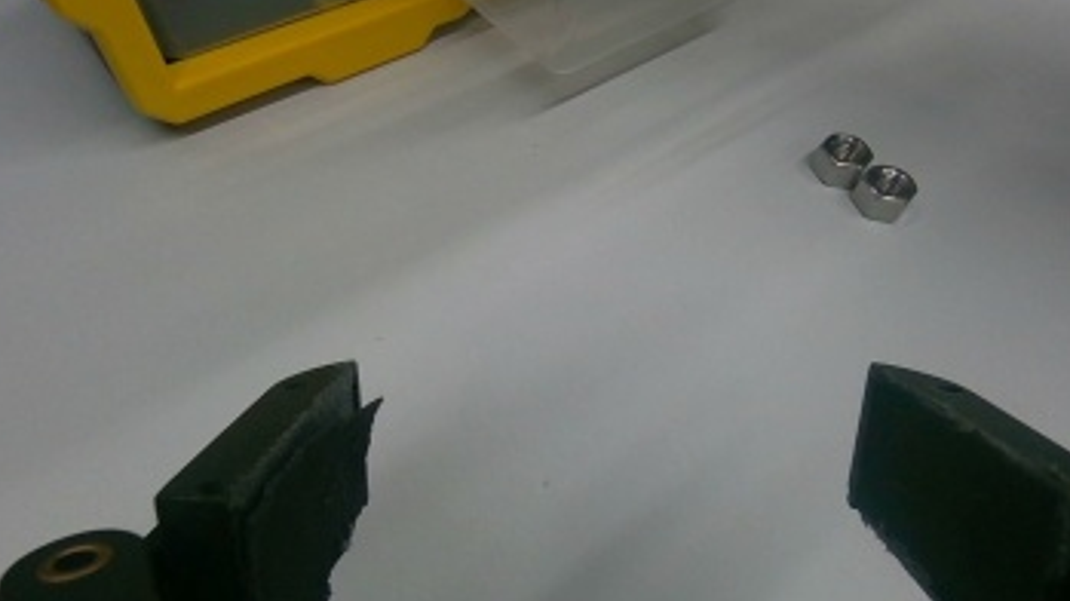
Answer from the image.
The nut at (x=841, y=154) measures 24 mm across.
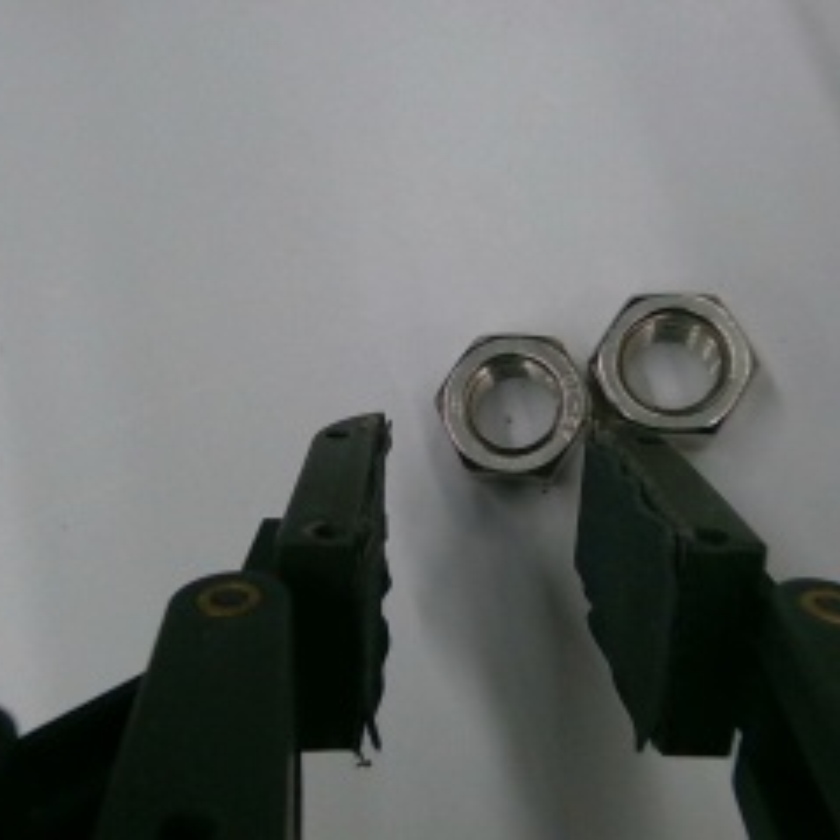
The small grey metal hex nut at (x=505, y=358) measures 23 mm across.
